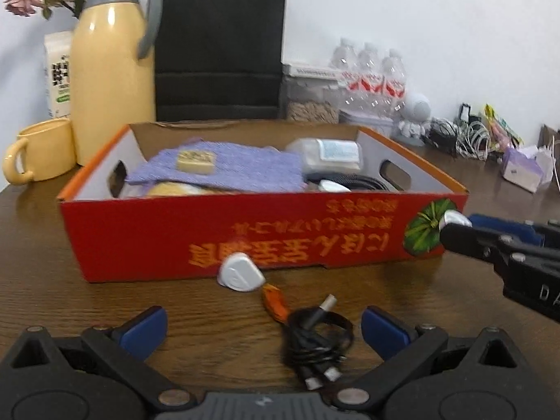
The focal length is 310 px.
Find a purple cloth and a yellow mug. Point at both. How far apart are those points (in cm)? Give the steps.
Purple cloth: at (242, 167), depth: about 27.2 cm
Yellow mug: at (45, 145), depth: about 34.8 cm
Gap in the image plane: about 30.8 cm
Depth gap = 34.8 - 27.2 = 7.6 cm
Straight-line distance = sqrt(gap in the image plane^2 + depth gap^2) = sqrt(30.8^2 + 7.6^2) = 31.7 cm
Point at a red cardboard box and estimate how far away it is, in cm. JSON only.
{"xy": [124, 237], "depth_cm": 18.9}
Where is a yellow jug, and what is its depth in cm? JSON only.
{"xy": [111, 59], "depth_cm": 33.1}
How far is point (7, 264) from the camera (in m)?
0.211
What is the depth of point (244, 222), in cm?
19.9
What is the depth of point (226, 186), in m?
0.222
